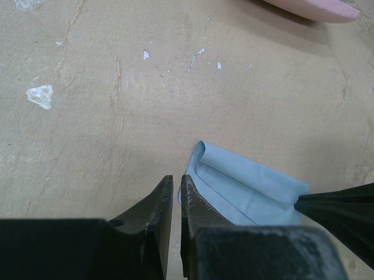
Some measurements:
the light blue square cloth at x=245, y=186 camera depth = 21.3 centimetres
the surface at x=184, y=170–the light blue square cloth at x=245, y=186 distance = 6.3 centimetres
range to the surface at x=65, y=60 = 16.5 centimetres
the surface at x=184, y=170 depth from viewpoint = 19.2 centimetres
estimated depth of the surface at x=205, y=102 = 20.8 centimetres
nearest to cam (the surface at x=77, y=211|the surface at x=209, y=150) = The surface at x=77, y=211
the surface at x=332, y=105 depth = 28.1 centimetres
